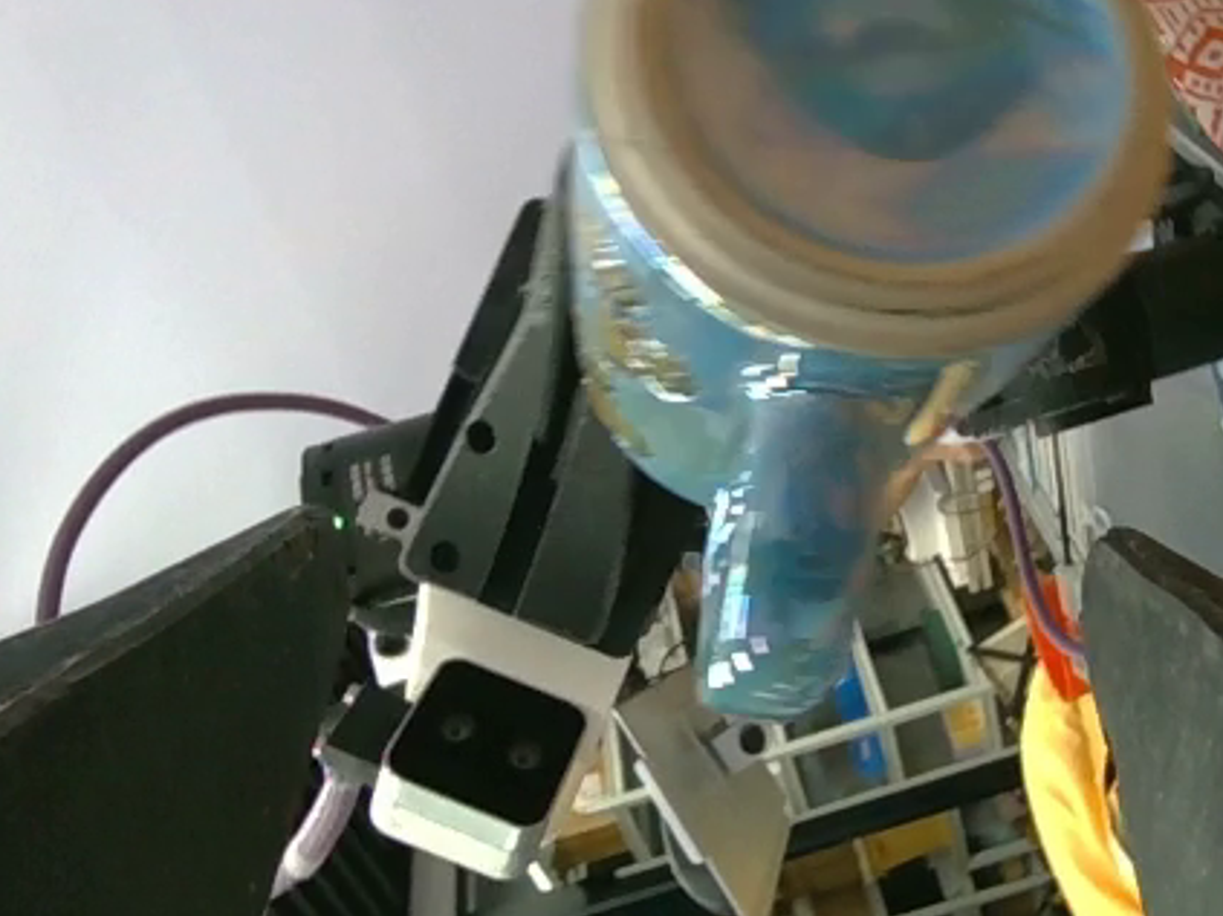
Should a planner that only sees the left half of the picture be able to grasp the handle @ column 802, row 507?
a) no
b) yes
a) no
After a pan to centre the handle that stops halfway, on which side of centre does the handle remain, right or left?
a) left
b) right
b) right
